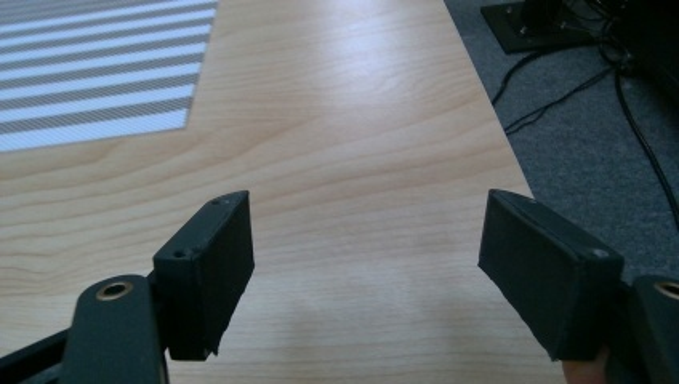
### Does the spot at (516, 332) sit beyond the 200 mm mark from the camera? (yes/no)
No.

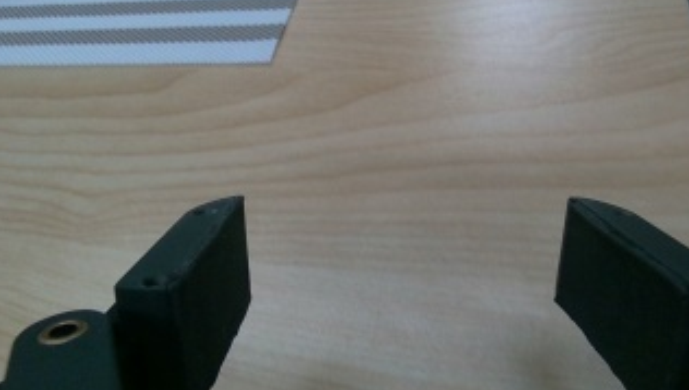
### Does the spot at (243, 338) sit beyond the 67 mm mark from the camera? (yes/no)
Yes.

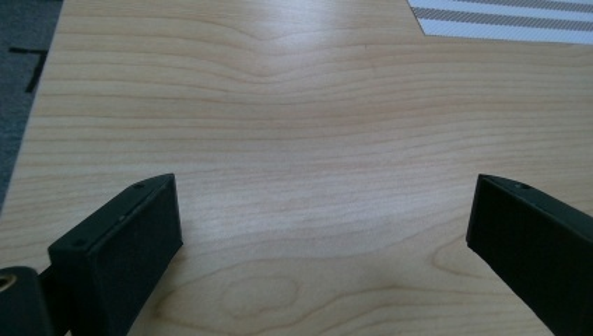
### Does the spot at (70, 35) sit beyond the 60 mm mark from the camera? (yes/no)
Yes.

